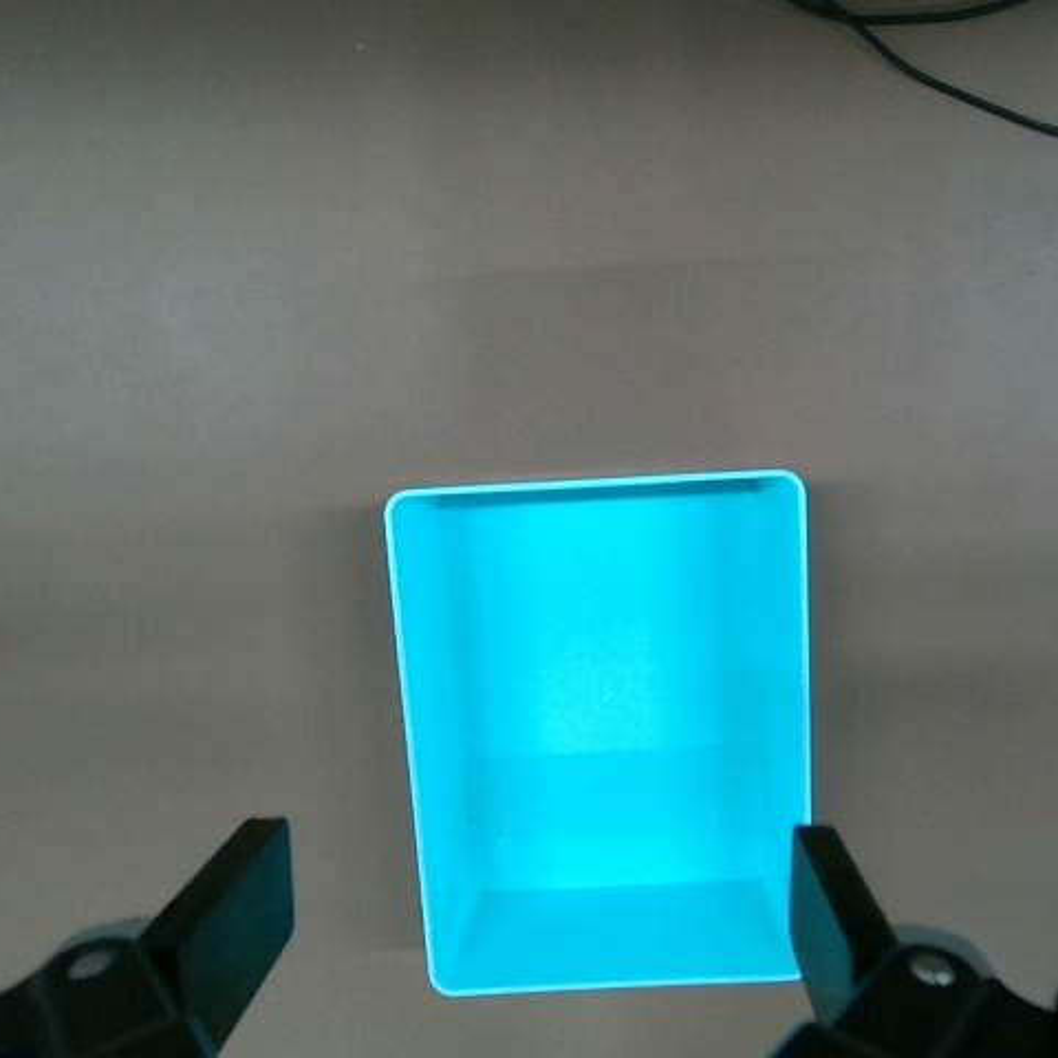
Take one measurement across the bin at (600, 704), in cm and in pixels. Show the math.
True span ≈ 31.5 cm
Edges: (594, 481), (614, 987)
Span in pixels = √((614 - 594)² + (987 - 481)²) = 506 px
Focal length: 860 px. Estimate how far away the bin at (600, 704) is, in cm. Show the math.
Depth = focal length × true span / span in pixels = 860 × 31.5 / 506 = 53.5 cm
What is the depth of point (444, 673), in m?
0.563
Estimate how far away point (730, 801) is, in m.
0.594
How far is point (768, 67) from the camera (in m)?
0.536
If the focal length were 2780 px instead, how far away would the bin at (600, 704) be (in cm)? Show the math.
Depth = focal length × true span / span in pixels = 2780 × 31.5 / 506 = 173.1 cm
